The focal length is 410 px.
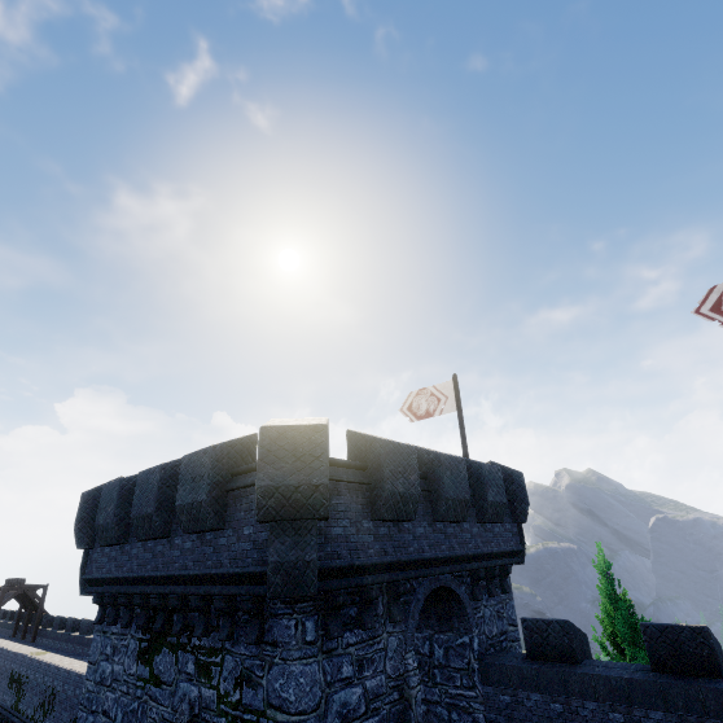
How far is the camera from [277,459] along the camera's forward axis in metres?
8.11

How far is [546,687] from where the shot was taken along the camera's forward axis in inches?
388

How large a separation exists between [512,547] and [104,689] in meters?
12.8

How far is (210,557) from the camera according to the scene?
918cm

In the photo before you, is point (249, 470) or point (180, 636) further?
point (180, 636)

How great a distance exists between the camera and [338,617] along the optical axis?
27.0ft

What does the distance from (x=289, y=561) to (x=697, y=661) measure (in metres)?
9.27

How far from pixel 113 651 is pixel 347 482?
9.16 m

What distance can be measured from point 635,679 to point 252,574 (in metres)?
8.78

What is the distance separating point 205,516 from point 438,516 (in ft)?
19.1

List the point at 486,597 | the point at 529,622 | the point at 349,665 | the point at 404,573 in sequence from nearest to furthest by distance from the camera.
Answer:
the point at 349,665 < the point at 404,573 < the point at 529,622 < the point at 486,597

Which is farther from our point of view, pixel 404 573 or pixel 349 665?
pixel 404 573

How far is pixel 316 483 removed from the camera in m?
7.95

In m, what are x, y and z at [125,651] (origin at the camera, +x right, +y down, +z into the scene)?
(-6.44, 8.08, 11.44)

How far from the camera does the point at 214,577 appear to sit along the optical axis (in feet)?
29.1

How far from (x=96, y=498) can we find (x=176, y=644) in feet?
22.1

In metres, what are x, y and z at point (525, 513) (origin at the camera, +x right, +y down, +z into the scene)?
(6.01, 5.74, 14.69)

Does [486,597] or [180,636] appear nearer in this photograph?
[180,636]

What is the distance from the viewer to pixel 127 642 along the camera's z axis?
11.5 meters

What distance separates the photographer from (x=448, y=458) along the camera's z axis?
1168cm

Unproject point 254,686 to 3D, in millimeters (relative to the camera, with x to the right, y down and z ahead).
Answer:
(-2014, 6278, 7817)

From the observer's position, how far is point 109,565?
1256 cm

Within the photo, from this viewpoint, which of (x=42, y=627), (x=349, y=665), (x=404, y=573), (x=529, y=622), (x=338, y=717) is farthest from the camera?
(x=42, y=627)
